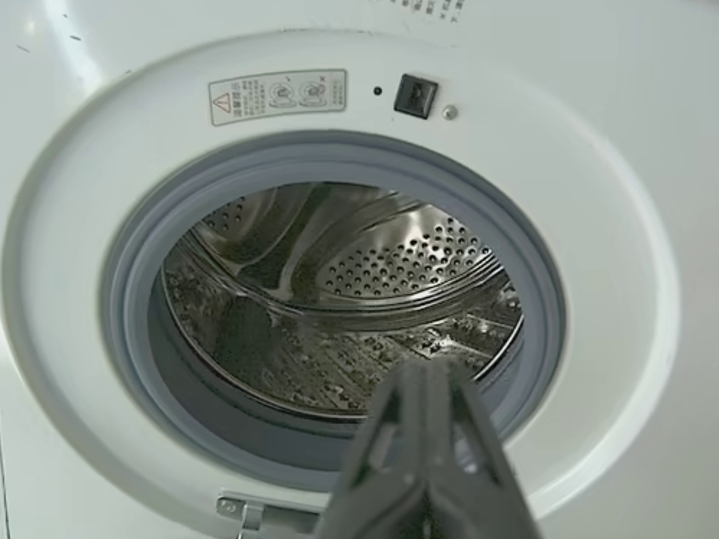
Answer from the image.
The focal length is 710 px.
From where this photo was taken, how far away is the spot at pixel <366, 18>? Use a full sentence. The depth of the spot at pixel <366, 18> is 0.389 metres.
Which of the spot at pixel <95, 460> and the spot at pixel <160, 149> is at the greater distance from the camera? Use a full sentence. Measured from the camera, the farther of the spot at pixel <95, 460> and the spot at pixel <160, 149> is the spot at pixel <95, 460>.
Say how far the spot at pixel <595, 307> is from the spot at pixel <95, 460>. Use a full sentence. The 3D distance between the spot at pixel <595, 307> and the spot at pixel <95, 460> comes to 0.430 metres.
Say the depth of the spot at pixel <176, 394>. Use a full sentence. Along the camera's viewing axis, the spot at pixel <176, 394> is 0.593 metres out.
